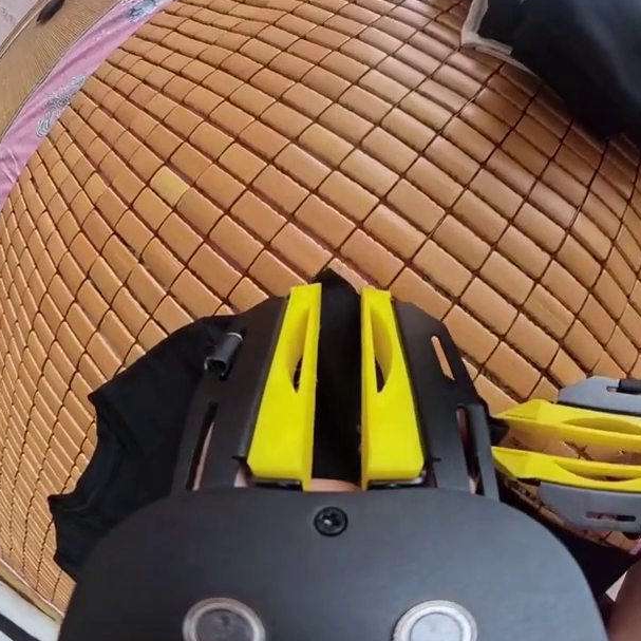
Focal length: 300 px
Input: Which is further off, the point at column 123, row 215 or the point at column 549, row 342?
Output: the point at column 123, row 215
Input: What is the depth value of the point at column 285, row 123? A rough figure will do.
Output: 206 millimetres
Input: Based on this photo, what's the distance between the point at column 123, row 215 and the point at column 285, row 123? A rough figure will do.
Output: 163 millimetres
